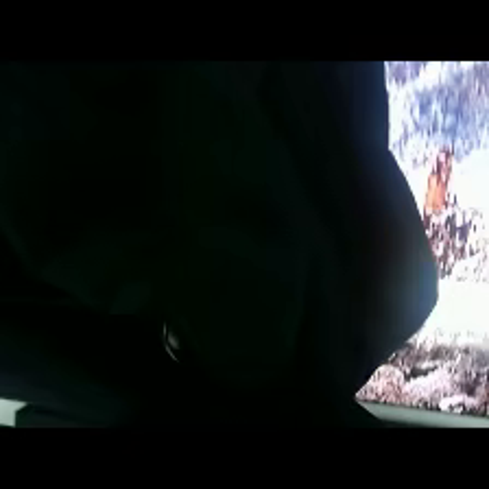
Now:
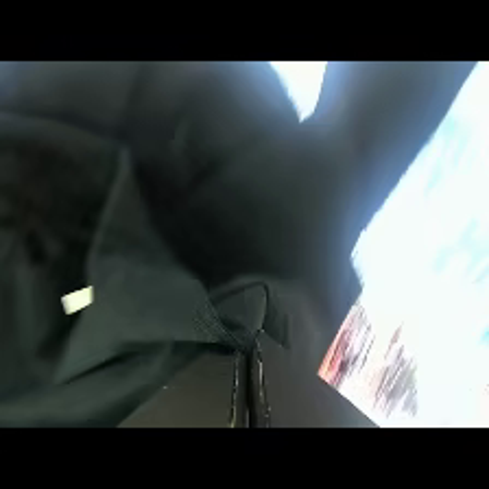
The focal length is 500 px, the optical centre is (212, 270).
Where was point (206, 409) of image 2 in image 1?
on the gripper
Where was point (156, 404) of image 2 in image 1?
on the gripper
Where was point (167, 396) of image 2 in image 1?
on the gripper
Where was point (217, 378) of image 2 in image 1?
on the gripper
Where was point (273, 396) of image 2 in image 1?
on the gripper
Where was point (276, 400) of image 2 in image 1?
on the gripper
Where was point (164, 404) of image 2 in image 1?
on the gripper
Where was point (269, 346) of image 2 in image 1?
on the gripper
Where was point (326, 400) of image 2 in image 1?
on the gripper
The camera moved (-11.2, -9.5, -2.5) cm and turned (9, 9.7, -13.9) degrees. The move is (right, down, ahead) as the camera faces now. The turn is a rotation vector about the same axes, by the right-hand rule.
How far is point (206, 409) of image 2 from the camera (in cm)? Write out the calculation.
In image 1: it moves with the camera, so can't triangulate
Estimated depth ≈ 10.7 cm
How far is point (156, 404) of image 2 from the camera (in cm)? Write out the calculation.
In image 1: it moves with the camera, so can't triangulate
Estimated depth ≈ 10.9 cm
